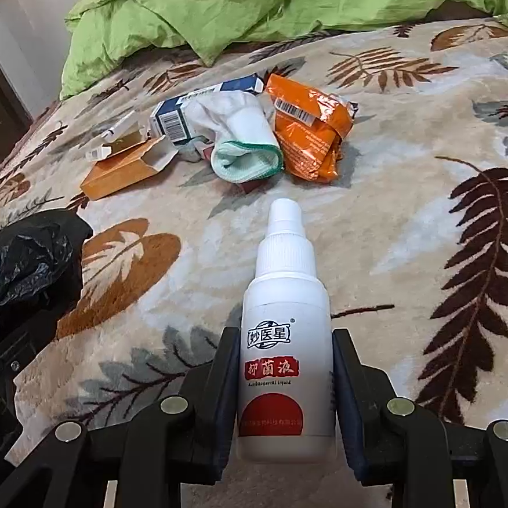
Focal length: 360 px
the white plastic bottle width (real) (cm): 3
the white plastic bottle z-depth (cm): 10
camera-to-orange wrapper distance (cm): 24
